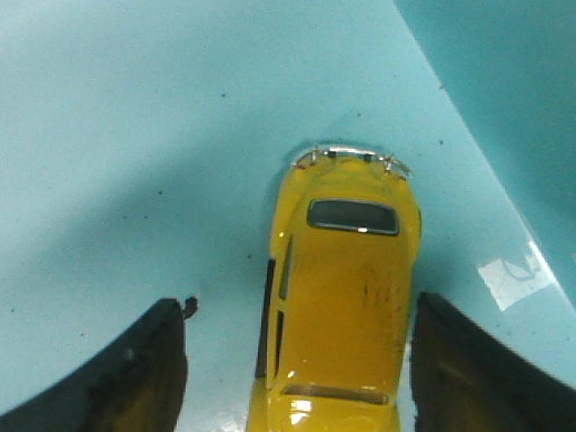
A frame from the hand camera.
[request] I'd like to know the distance between pixel (280,31) and pixel (285,305). Use cm. Roughly is fine. Just the number.
[reply] 10
[request] Estimate the distance from the camera to pixel (280,31). Use cm. Roughly is fine. Just the number.
[reply] 19
[request] What's the 3D distance pixel (535,8) to pixel (277,294)? Use cm. Roughly is fine. Just the number.
[reply] 10
[request] Estimate the real-world distance between pixel (208,96) and pixel (46,199). Use cm. Roughly is fine. Just the number.
[reply] 6
[request] Is pixel (208,96) nearer than 9.5 centimetres to the camera or not?
[reply] No
[request] Find the depth of pixel (504,294). Use cm. Roughly is fine. Just the number.
[reply] 19
[request] distance camera pixel (46,199)
Use cm. Roughly is fine. Just the number.
[reply] 19
[request] Tell me how far into the scene pixel (277,294) sits, measured from the camera. Use cm. Roughly is fine. Just the number.
[reply] 16
